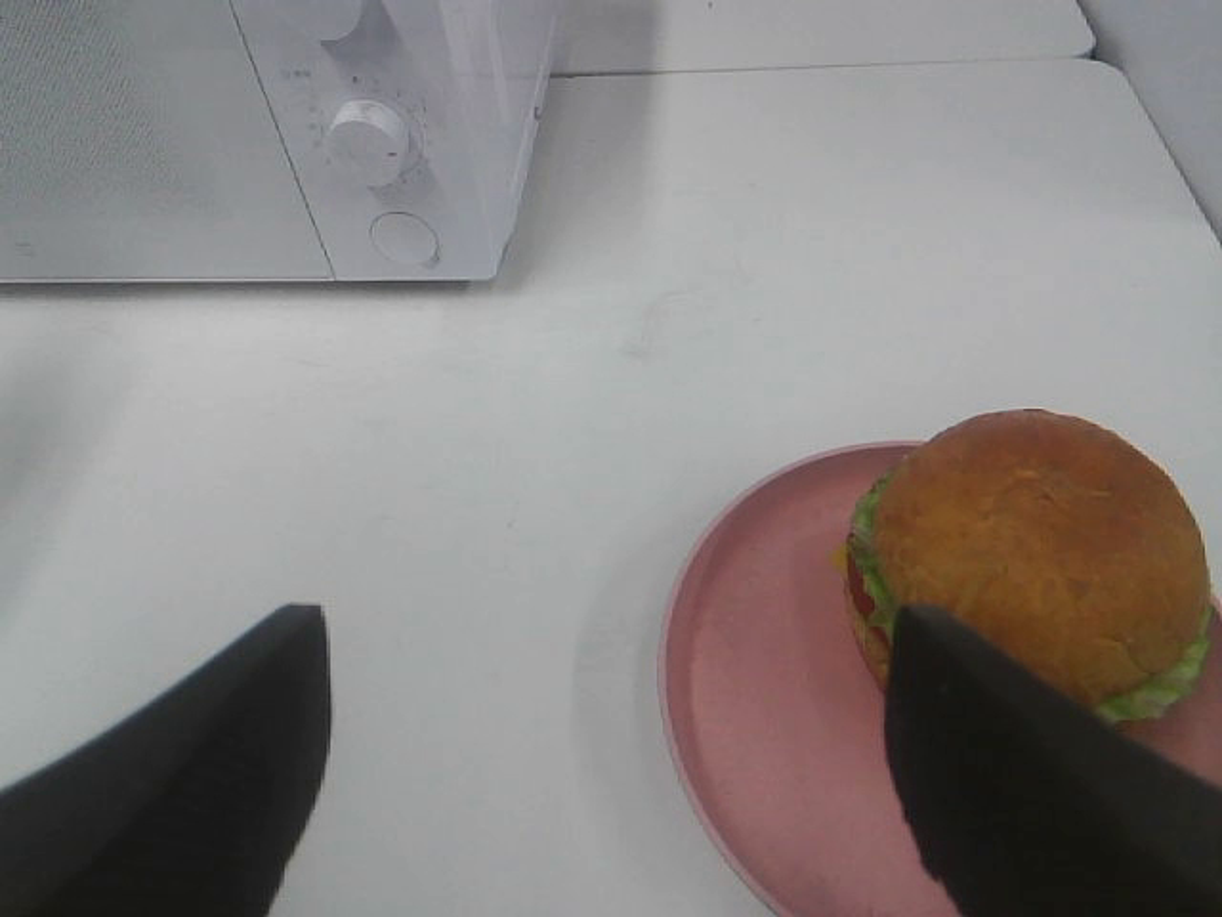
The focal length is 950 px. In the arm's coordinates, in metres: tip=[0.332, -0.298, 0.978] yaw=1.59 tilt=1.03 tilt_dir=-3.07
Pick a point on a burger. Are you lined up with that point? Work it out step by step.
Burger: pixel (1041, 554)
Going straight down, the gripper lands: below the image
Offset right in the image ≈ 0.122 m
Offset up in the image ≈ 0.095 m
Image right, in the arm's axes = (cos(yaw), sin(yaw)) = (cos(1.59), sin(1.59)) = (-0.019, 1.000)
Image up, in the arm's axes = (-sin(yaw), cos(yaw)) = (-1.000, -0.019)
Move = offset right × image right + offset up × image up = 0.122 × (-0.019, 1.000) + 0.095 × (-1.000, -0.019) = (-0.097, 0.120) m
Goal = tip + move = (0.332, -0.298) + (-0.097, 0.120) = (0.235, -0.178) m
Length of the move = √((-0.097)² + 0.120²) = 0.154 m
Lined up (within 0.02 m)? 0.154 ≥ 0.02, so no
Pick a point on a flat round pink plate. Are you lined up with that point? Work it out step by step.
Flat round pink plate: pixel (764, 709)
Going straight down, the gripper lands: below the image
Offset right in the image ≈ 0.045 m
Offset up in the image ≈ 0.087 m
Image right, in the arm's axes = (cos(yaw), sin(yaw)) = (cos(1.59), sin(1.59)) = (-0.019, 1.000)
Image up, in the arm's axes = (-sin(yaw), cos(yaw)) = (-1.000, -0.019)
Move = offset right × image right + offset up × image up = 0.045 × (-0.019, 1.000) + 0.087 × (-1.000, -0.019) = (-0.088, 0.043) m
Goal = tip + move = (0.332, -0.298) + (-0.088, 0.043) = (0.244, -0.255) m
Length of the move = √((-0.088)² + 0.043²) = 0.098 m
Lined up (within 0.02 m)? 0.098 ≥ 0.02, so no
